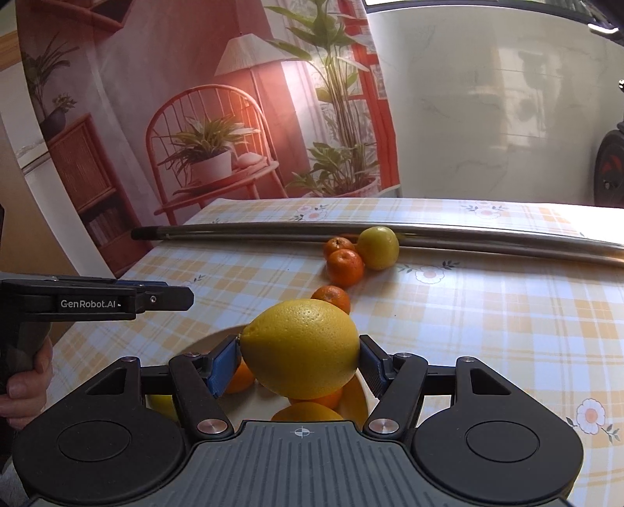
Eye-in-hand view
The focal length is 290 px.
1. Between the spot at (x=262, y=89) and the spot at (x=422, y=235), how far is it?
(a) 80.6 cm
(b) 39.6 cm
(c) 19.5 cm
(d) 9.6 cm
(a) 80.6 cm
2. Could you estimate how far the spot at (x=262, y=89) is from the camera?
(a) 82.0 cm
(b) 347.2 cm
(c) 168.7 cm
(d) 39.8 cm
(a) 82.0 cm
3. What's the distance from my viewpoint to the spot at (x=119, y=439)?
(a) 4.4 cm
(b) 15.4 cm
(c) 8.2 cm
(a) 4.4 cm
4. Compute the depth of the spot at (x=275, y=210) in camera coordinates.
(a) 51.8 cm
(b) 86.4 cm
(a) 51.8 cm
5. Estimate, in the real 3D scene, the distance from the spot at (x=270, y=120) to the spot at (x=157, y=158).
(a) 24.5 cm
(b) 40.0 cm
(b) 40.0 cm
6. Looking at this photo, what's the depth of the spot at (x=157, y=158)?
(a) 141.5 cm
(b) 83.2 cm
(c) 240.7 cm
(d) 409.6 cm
(b) 83.2 cm
